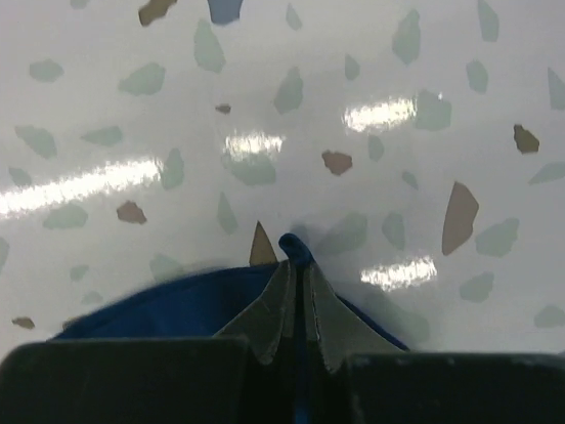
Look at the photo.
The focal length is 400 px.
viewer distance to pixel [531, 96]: 0.137 m.
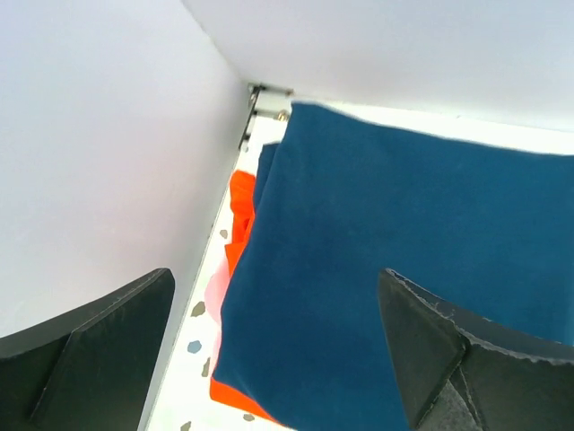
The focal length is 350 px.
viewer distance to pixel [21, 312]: 0.223 m.
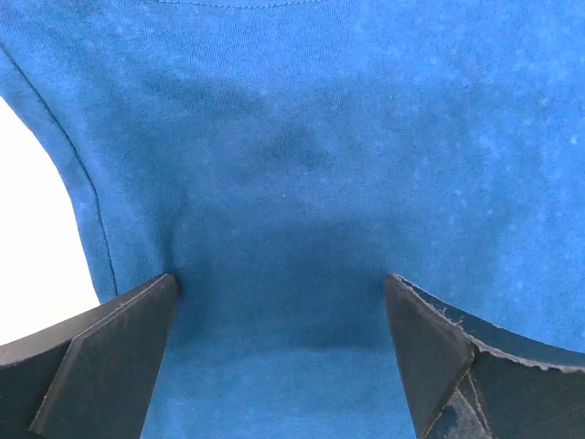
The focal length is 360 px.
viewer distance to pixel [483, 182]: 0.147 m.
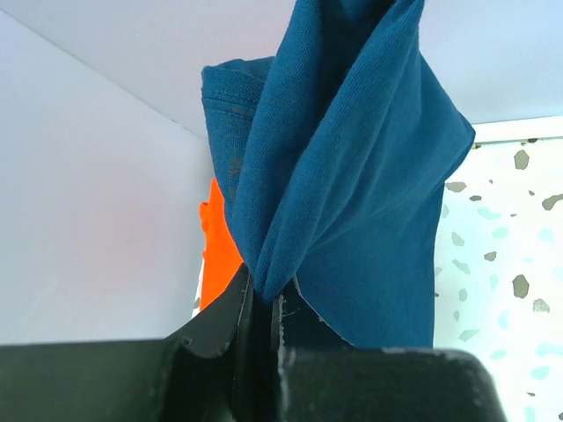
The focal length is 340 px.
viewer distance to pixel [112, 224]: 0.413 m.
